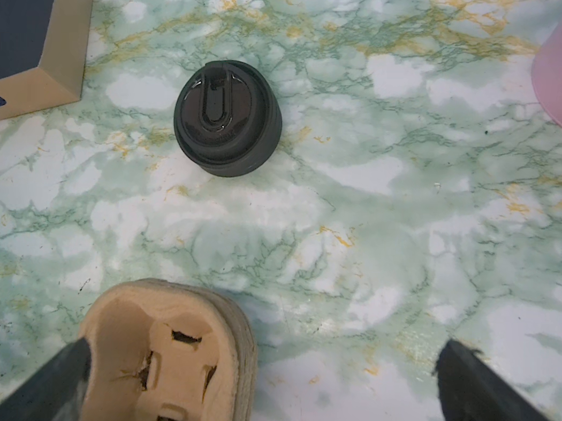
### side-to-side offset of the black plastic lid @ x=227, y=106 from fingertips
Use cm. No need to be exact. Write numbers in words.
Two centimetres left

### Is the tool tip left of the brown cup carrier @ x=169, y=394?
No

### In the direction the gripper is pointing, how far off is the black plastic lid @ x=227, y=106 in cm? No need to be exact. Write numbers in words.
Twenty-one centimetres

